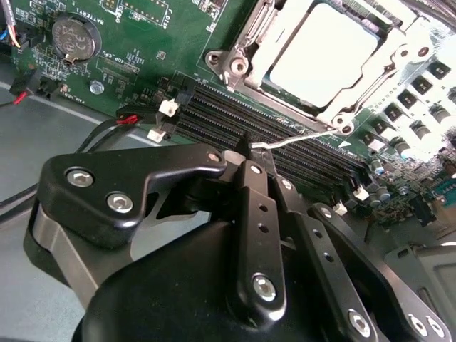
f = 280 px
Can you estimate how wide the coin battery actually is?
Just about 2.3cm.
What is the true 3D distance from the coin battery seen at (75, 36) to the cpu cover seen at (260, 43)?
~9.0cm
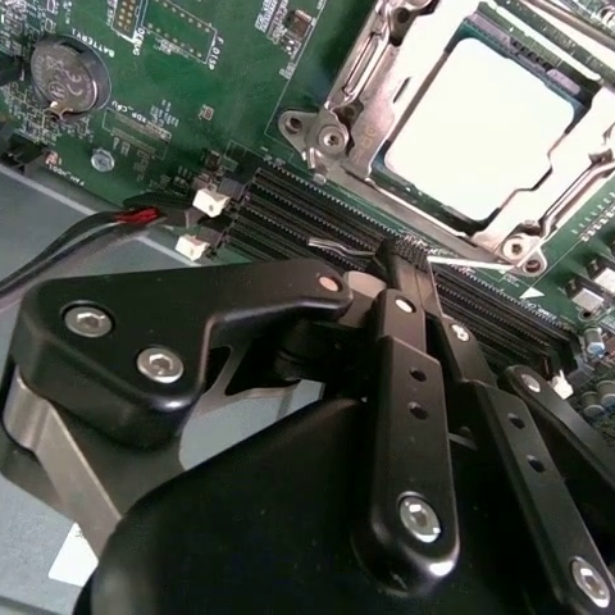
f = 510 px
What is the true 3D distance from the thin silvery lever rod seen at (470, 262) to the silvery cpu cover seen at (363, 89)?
~7.0cm
